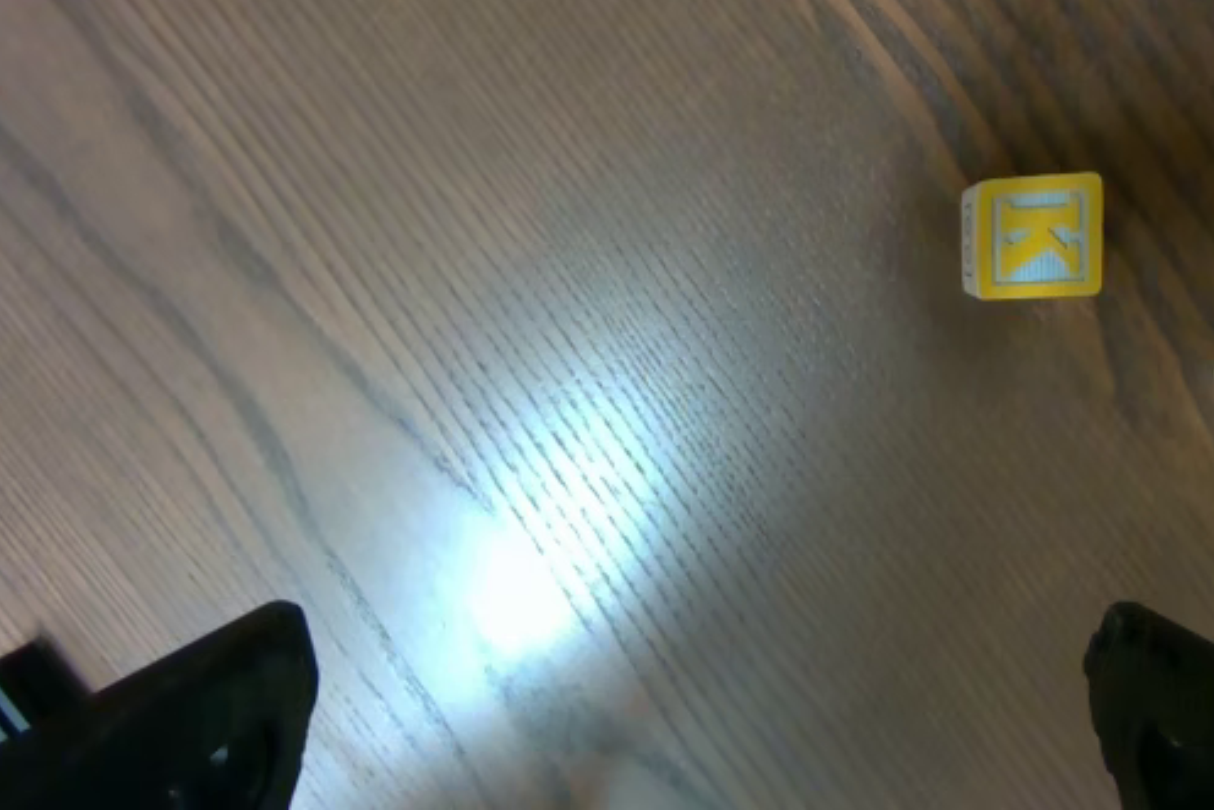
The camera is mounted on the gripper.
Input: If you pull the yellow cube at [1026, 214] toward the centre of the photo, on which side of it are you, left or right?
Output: left
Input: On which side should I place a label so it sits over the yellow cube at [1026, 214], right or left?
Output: right
